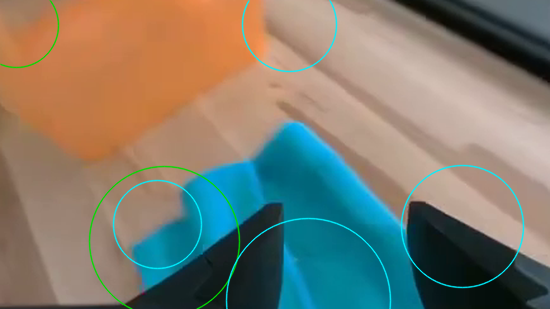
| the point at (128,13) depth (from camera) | 41.3 cm |
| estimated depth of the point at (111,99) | 28.3 cm |
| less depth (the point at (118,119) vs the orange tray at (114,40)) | the point at (118,119) |
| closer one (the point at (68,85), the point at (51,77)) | the point at (68,85) |
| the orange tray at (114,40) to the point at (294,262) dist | 27.9 cm |
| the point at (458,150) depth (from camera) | 24.5 cm |
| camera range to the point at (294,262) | 22.5 cm |
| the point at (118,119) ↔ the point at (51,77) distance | 12.5 cm |
